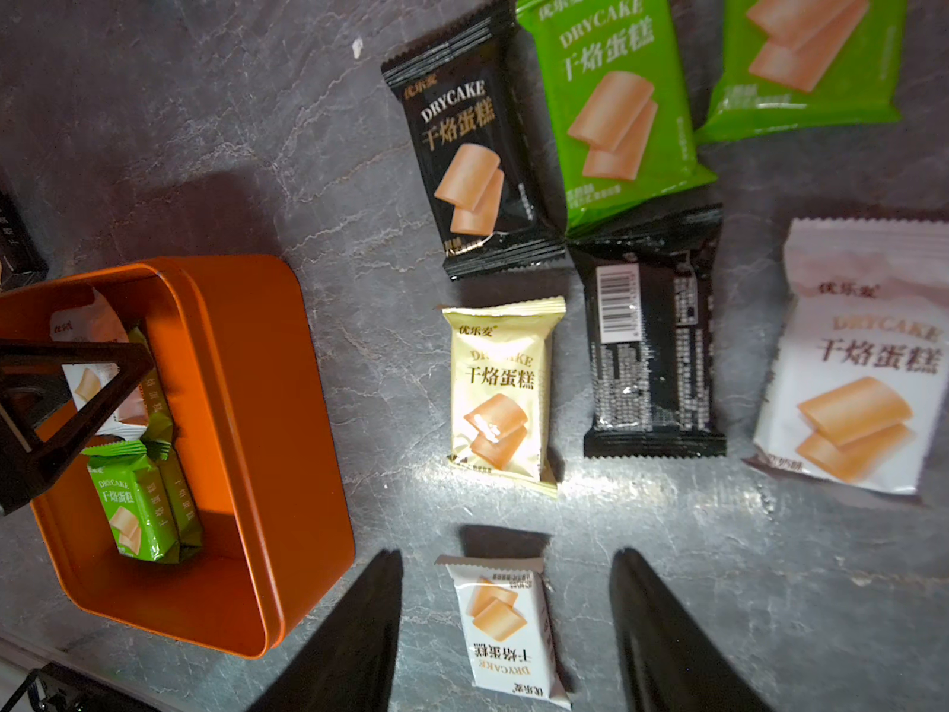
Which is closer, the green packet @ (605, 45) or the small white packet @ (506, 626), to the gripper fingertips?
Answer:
the small white packet
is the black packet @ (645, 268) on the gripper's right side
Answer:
Yep
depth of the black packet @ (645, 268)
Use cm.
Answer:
14.4 centimeters.
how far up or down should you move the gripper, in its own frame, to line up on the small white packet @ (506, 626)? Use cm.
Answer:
Shift 11.5 centimeters down.
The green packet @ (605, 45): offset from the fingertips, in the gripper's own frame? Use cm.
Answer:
You'd move 3.3 centimeters right, 11.2 centimeters up and 9.8 centimeters forward.
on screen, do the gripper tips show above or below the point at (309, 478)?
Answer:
In the camera image, the gripper tips are below the point at (309, 478).
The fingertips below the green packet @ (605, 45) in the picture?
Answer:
Yep.
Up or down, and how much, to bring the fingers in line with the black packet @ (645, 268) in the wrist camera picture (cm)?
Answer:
Offset is 4.8 centimeters up.
